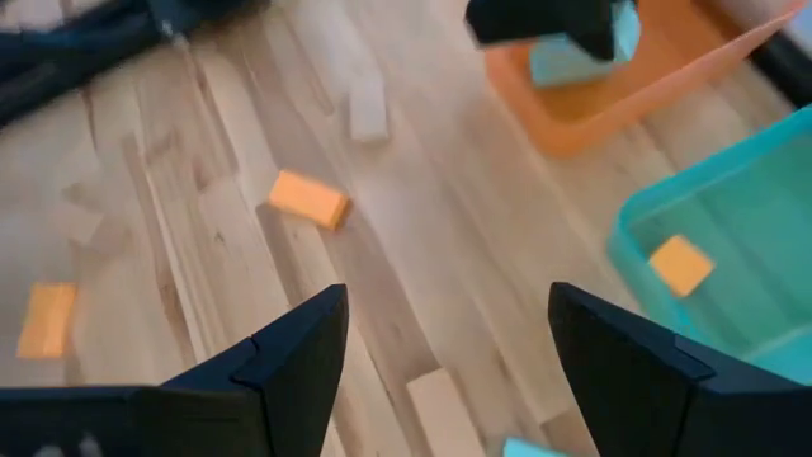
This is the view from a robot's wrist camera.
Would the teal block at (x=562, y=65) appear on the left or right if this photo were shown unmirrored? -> right
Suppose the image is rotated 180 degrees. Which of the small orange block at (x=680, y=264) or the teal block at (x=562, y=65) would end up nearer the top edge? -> the small orange block
